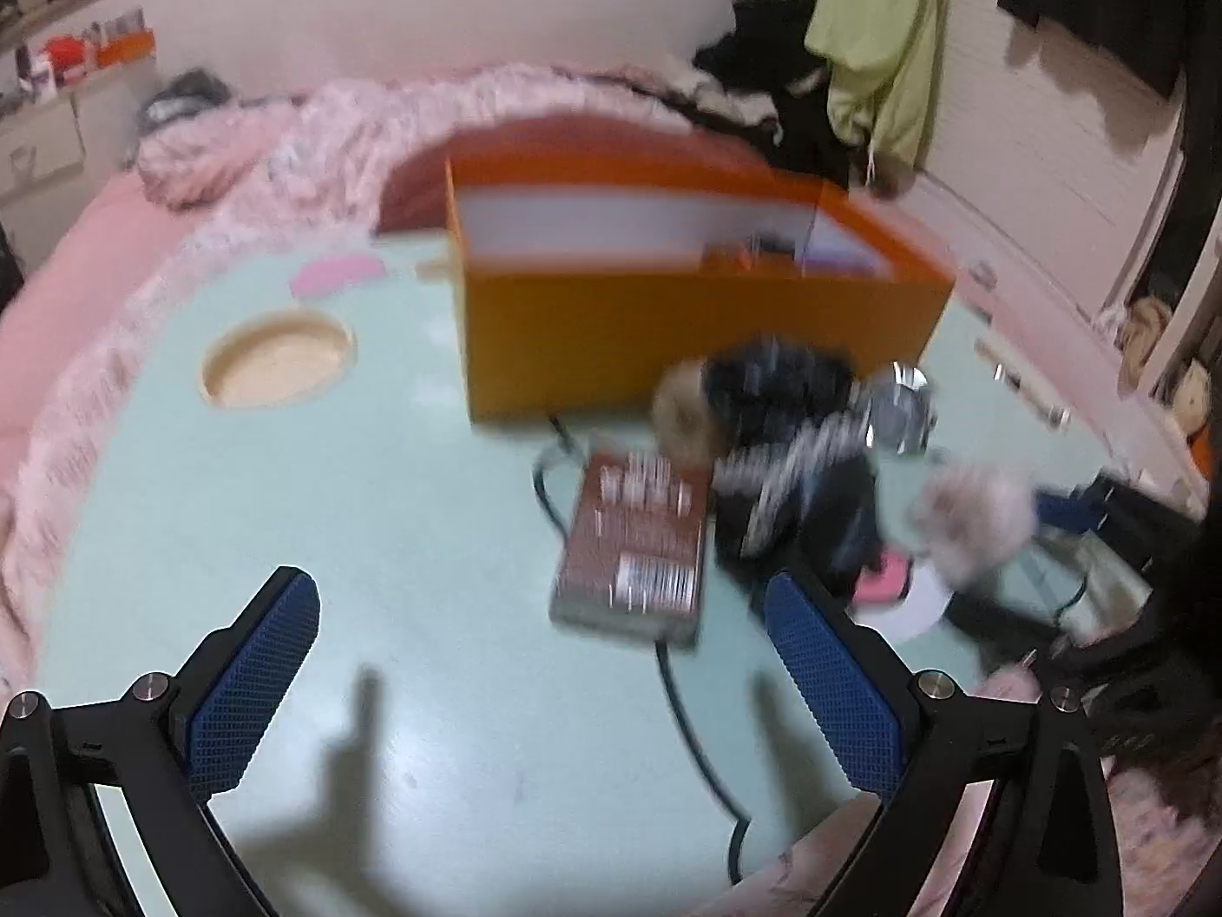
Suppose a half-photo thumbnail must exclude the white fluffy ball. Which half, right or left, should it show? left
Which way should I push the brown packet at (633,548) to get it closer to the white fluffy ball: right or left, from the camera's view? right
